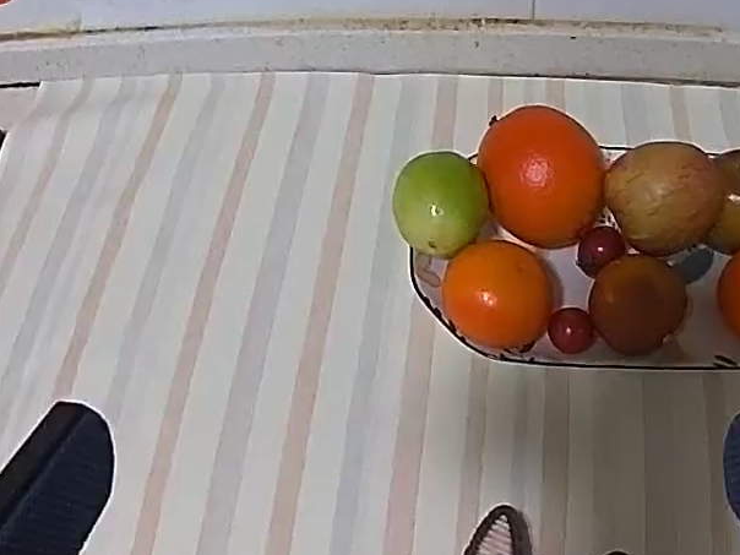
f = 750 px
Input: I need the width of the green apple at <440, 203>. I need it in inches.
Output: 2.1
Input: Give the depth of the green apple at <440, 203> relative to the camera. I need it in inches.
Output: 16.5
